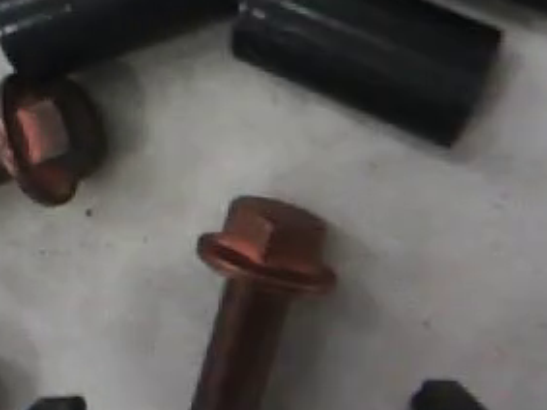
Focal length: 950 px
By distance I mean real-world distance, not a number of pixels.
pixel 70,252 to pixel 433,157 straight line:
6.4cm
distance pixel 4,2 to pixel 16,207:
3.9cm
sensor-to-pixel 16,207 distance:
16.7cm
pixel 474,312 depth from viewpoint:
15.5cm
pixel 6,72 distance from lens:
16.6cm
pixel 433,157 distance from lens:
15.4cm
